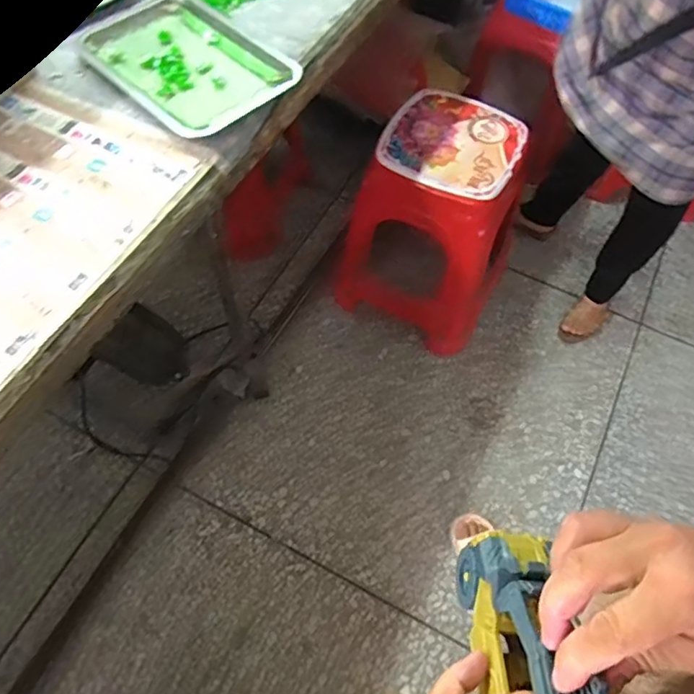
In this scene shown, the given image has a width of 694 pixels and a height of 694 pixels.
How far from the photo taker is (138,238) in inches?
27.26

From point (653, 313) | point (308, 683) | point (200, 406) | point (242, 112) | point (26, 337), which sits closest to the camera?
point (26, 337)

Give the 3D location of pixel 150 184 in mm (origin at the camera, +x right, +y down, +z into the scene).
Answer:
(-248, -206, 725)

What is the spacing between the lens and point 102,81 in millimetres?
799

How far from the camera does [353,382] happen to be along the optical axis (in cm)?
136.7

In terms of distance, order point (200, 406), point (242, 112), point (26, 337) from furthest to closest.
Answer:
1. point (200, 406)
2. point (242, 112)
3. point (26, 337)

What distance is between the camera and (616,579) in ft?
0.884

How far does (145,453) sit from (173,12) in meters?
0.872

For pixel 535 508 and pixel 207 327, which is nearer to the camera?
pixel 535 508

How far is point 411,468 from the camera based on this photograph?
1284 millimetres

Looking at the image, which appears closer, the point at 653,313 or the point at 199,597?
the point at 199,597

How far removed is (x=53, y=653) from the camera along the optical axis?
108.5cm

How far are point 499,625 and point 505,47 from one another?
1.292 metres

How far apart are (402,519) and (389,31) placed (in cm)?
109.9

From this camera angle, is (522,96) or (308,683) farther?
(522,96)

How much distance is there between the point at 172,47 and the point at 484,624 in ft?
2.724

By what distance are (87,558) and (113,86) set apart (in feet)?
2.898

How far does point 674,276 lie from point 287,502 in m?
1.099

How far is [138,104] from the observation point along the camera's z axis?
30.26 inches

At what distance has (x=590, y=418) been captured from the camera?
1309mm

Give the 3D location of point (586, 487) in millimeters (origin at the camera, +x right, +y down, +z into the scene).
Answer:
(537, 315, 1256)

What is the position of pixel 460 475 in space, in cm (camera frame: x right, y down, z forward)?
(25.6, 29.0, 127.7)

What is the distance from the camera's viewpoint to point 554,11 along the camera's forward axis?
111.4 centimetres
